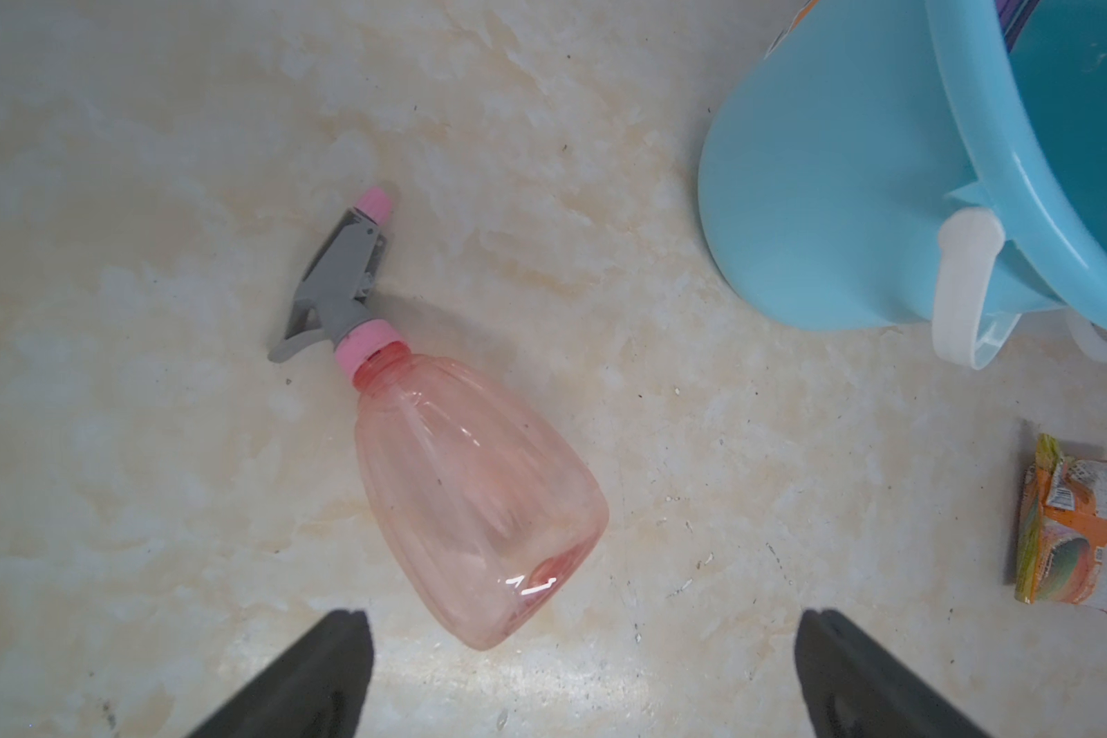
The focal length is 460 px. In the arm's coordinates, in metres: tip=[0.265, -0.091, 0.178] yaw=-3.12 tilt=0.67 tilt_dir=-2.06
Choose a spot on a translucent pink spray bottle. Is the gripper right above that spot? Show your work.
Translucent pink spray bottle: at (472, 496)
Spot straight below the gripper: (484, 522)
Offset right in the image ≈ -0.005 m
Offset up in the image ≈ 0.009 m
Image right, in the arm's axes = (cos(yaw), sin(yaw)) = (cos(-3.12), sin(-3.12)) = (-1.000, -0.022)
Image up, in the arm's axes = (-sin(yaw), cos(yaw)) = (0.022, -1.000)
Move = offset right × image right + offset up × image up = -0.005 × (-1.000, -0.022) + 0.009 × (0.022, -1.000) = (0.005, -0.009) m
Goal = tip + move = (0.265, -0.091) + (0.005, -0.009) = (0.270, -0.100) m
Length of the move = √(0.005² + (-0.009)²) = 0.010 m
Lined up (within 0.02 m)? 0.010 < 0.02, so yes
